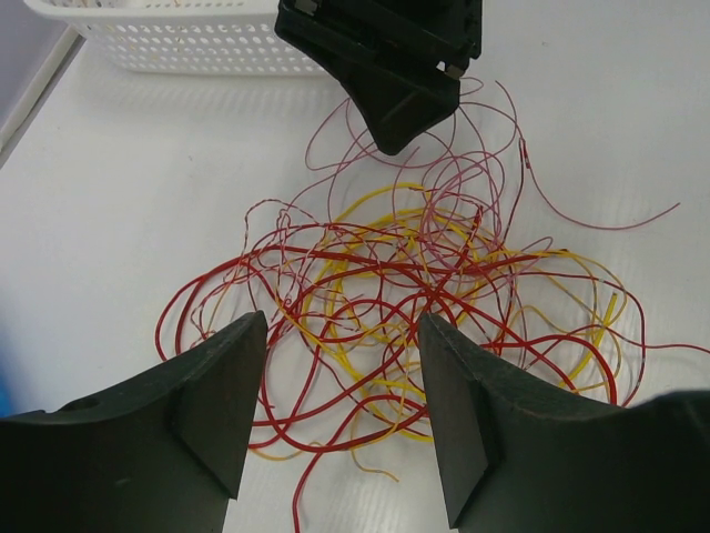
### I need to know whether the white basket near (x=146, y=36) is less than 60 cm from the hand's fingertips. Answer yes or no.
Yes

